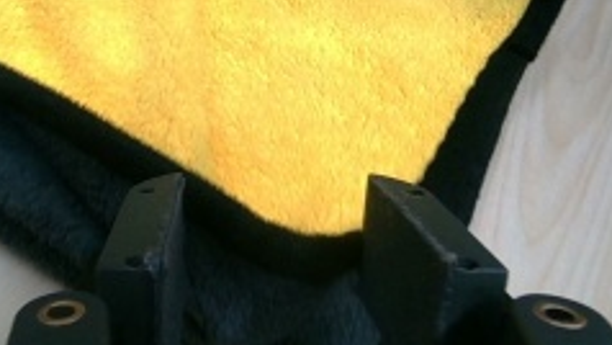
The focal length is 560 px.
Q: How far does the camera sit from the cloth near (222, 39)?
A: It's roughly 177 mm from the lens.
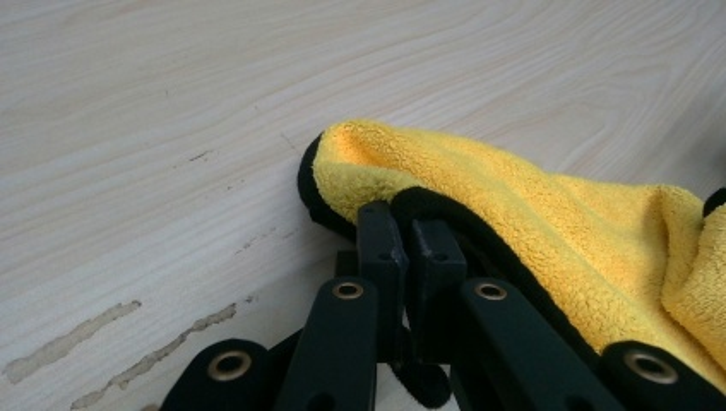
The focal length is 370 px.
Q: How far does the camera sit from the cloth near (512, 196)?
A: It's roughly 177 mm from the lens.
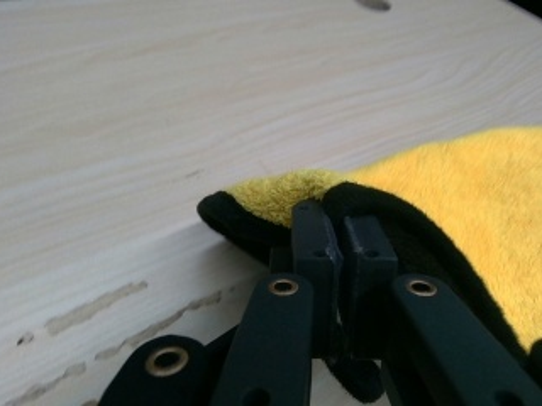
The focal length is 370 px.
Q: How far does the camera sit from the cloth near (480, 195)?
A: It's roughly 210 mm from the lens.
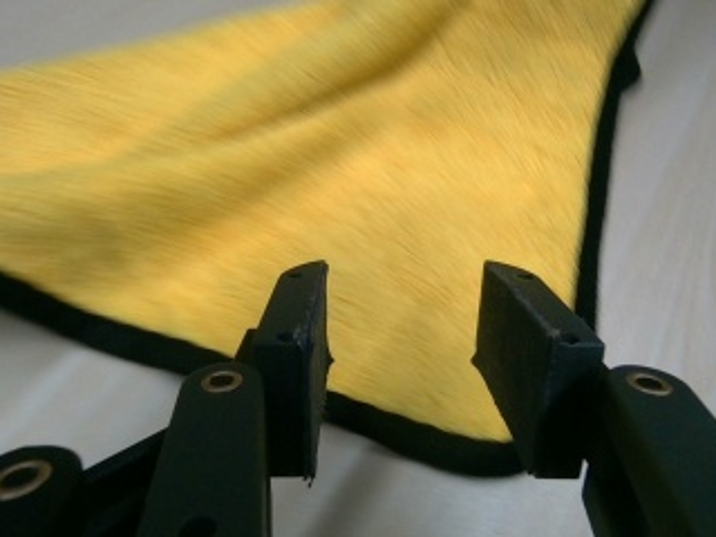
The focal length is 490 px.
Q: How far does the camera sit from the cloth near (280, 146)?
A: It's roughly 193 mm from the lens.
